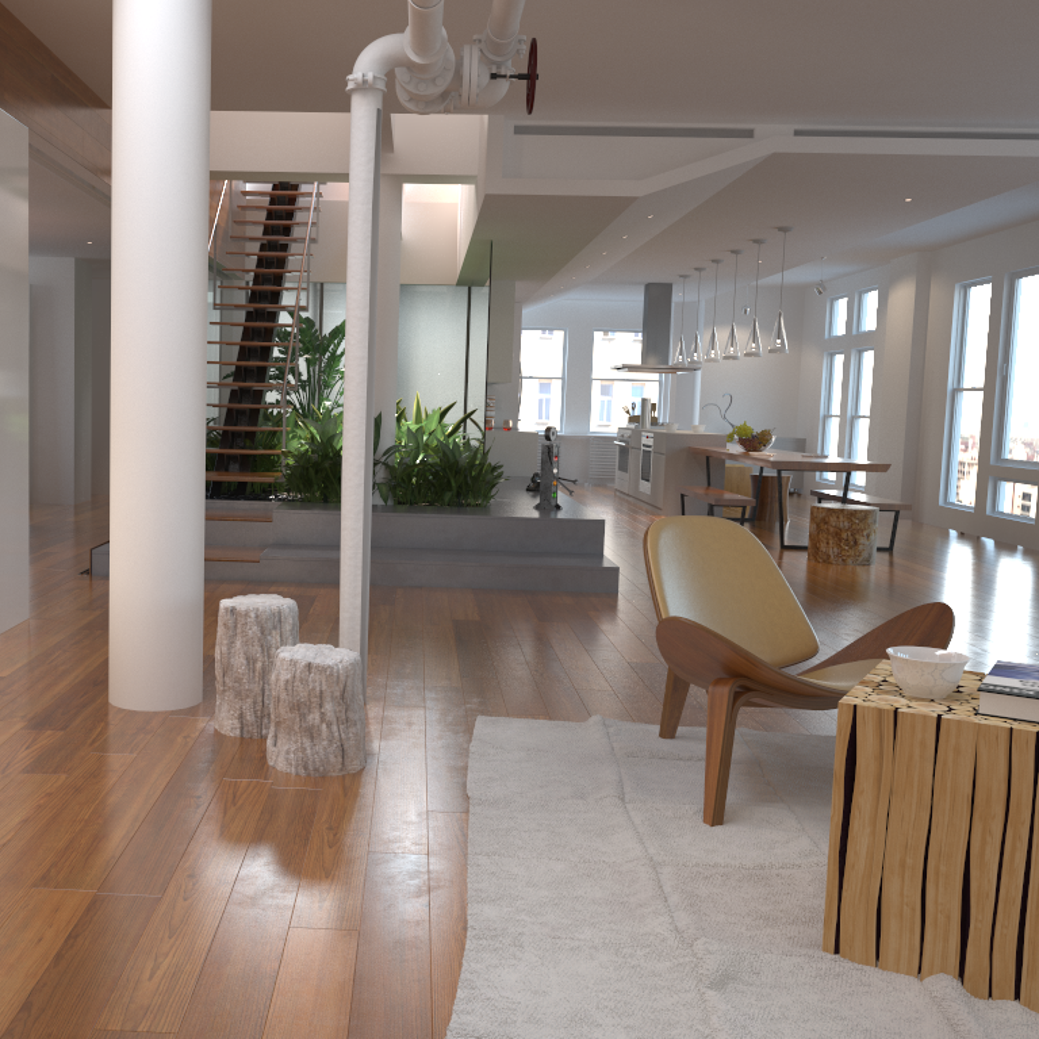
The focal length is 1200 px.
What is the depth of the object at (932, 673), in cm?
239.2
